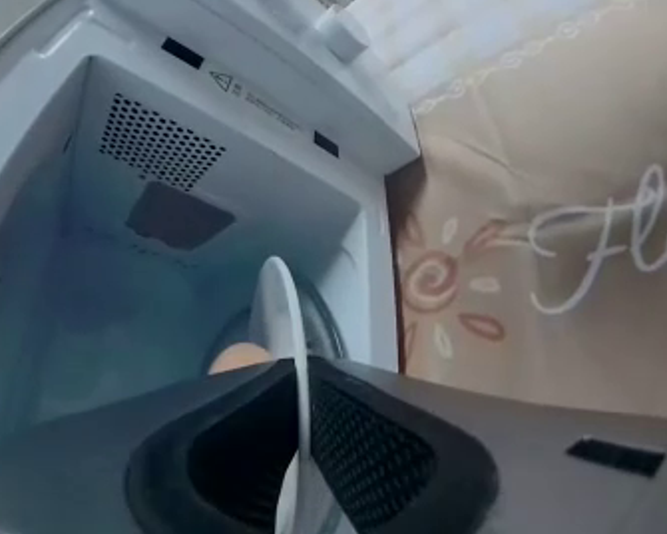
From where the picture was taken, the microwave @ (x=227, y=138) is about 5.3 inches away.
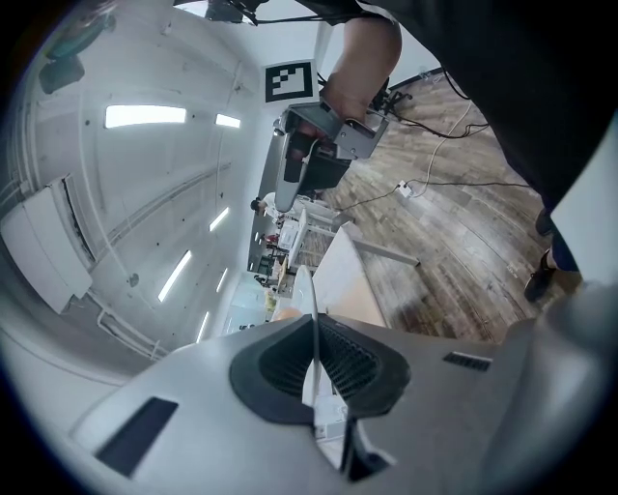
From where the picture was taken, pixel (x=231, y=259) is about 215.4 inches away.
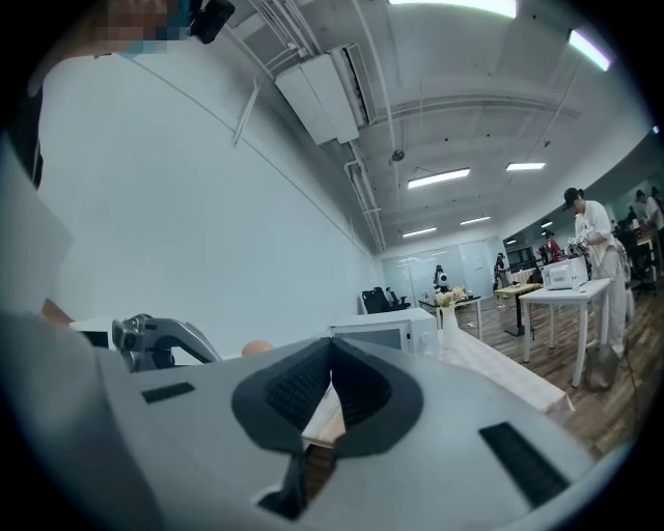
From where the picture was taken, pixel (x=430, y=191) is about 153.5 inches away.
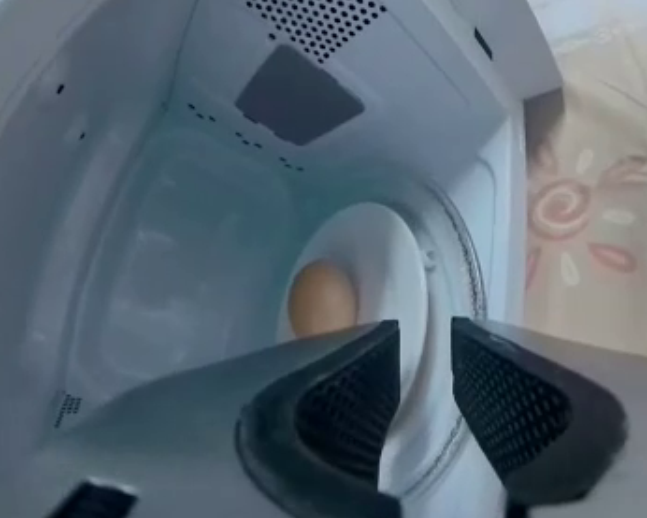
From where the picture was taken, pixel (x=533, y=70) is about 4.7 inches away.
